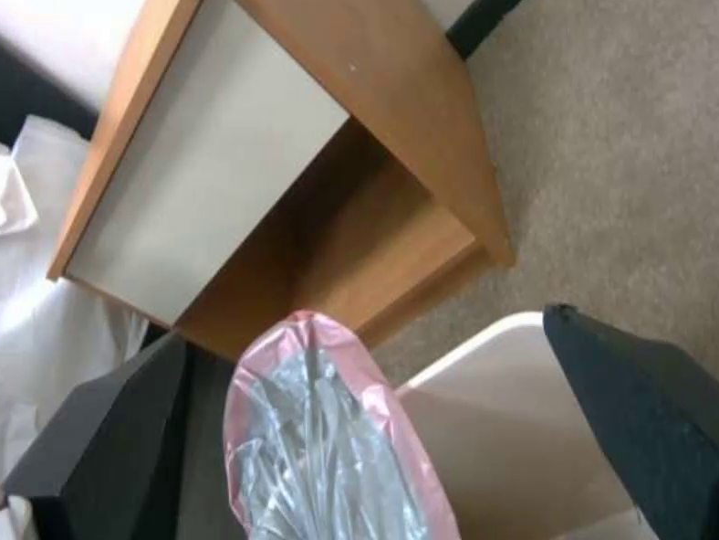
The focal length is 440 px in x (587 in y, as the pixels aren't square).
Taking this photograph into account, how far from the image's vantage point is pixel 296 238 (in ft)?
2.77

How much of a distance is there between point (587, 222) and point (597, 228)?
0.01m

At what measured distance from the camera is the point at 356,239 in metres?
0.71

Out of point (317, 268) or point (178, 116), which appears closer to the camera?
point (178, 116)

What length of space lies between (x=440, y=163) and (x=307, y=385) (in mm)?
279

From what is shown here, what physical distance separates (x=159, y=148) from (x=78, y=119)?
0.46 meters

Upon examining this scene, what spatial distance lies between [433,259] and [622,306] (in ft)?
0.69

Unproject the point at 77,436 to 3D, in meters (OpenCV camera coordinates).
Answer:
(-0.052, 0.023, 0.077)

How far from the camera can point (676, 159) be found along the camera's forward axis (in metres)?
0.48

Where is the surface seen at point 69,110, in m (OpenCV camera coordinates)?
(-0.505, -0.209, 0.739)

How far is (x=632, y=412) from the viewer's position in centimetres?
9.5

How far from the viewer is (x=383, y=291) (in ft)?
2.07

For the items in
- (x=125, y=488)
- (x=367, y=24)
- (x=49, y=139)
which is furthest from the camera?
(x=49, y=139)

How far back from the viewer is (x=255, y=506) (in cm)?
34.4

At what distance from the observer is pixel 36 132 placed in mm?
687

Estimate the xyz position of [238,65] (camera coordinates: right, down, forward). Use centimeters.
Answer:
(-10.3, -13.1, 37.4)

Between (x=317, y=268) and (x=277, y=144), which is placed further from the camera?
(x=317, y=268)

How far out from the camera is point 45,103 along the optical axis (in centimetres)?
71.4

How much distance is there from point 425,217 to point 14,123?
669 mm

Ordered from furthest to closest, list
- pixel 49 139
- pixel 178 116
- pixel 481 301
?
pixel 49 139
pixel 481 301
pixel 178 116

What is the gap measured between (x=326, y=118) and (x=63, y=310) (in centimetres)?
42.6

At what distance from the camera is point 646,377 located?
9.0 cm

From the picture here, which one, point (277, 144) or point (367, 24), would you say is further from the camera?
point (367, 24)
